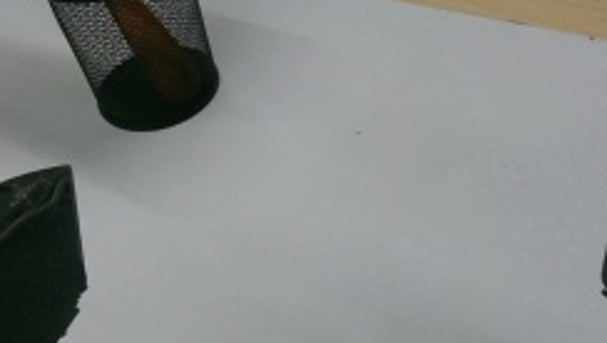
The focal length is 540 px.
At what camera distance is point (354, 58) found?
36.3cm

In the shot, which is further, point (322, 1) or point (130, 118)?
point (322, 1)

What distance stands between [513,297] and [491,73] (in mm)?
154

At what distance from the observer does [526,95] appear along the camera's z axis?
323 mm

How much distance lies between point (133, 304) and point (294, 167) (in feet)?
0.362

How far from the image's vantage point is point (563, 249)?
254 millimetres

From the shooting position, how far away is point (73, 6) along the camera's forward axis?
0.887ft

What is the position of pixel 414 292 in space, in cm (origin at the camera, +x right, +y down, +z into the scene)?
(5.0, 5.4, 24.7)

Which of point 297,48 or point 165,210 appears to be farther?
point 297,48

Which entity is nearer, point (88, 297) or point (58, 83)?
point (88, 297)

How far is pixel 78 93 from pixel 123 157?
0.081 m

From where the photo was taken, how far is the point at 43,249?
73mm

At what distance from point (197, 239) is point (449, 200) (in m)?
0.130

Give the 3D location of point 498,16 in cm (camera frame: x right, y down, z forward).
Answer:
(15.1, -12.1, 41.7)

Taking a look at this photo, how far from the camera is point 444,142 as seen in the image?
305mm

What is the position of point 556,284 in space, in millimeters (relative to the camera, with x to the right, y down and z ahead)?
(112, 50, 243)

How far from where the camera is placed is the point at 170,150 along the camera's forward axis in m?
0.323

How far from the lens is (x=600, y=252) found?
0.822 ft

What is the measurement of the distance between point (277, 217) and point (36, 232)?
0.212 meters

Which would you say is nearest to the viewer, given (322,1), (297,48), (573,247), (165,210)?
(573,247)

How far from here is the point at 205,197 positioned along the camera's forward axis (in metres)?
0.296

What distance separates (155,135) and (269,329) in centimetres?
15.0

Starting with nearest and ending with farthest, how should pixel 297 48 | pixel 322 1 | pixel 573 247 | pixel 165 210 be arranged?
pixel 573 247
pixel 165 210
pixel 297 48
pixel 322 1
